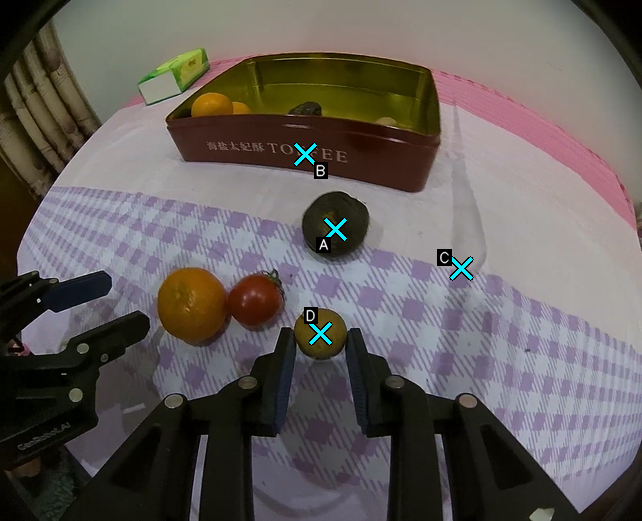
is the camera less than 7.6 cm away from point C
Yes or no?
no
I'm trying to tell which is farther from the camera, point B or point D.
point B
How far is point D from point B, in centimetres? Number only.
12.9
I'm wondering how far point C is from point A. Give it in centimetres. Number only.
8.7
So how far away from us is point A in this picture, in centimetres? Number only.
13.3
